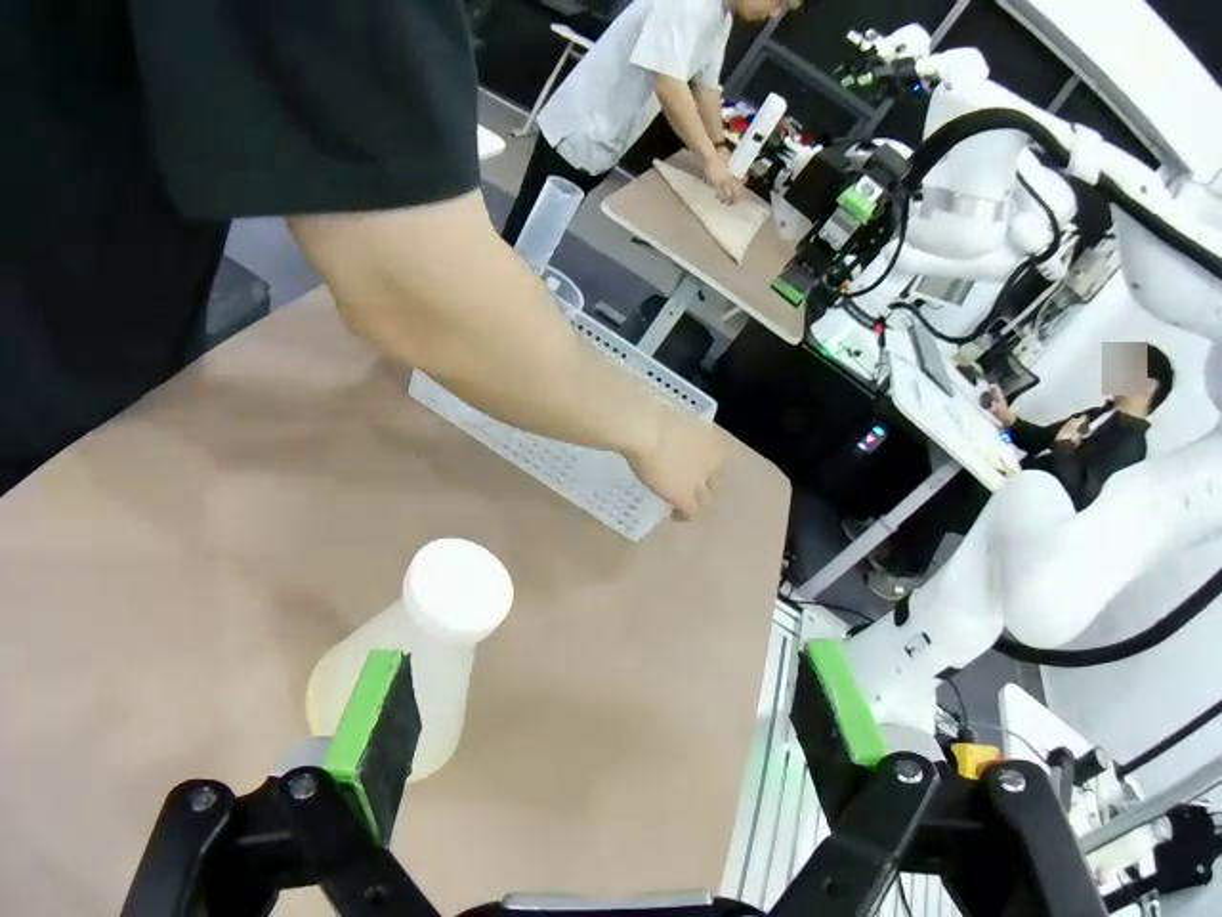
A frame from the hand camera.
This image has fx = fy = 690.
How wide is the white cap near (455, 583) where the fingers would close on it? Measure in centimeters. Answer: Maybe 5.0cm.
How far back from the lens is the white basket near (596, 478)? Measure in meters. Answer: Roughly 0.631m from the viewpoint.
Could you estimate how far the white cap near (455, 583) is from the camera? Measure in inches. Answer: About 12.4in.
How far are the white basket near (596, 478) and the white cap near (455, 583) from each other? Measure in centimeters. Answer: Estimated: 32.5cm.
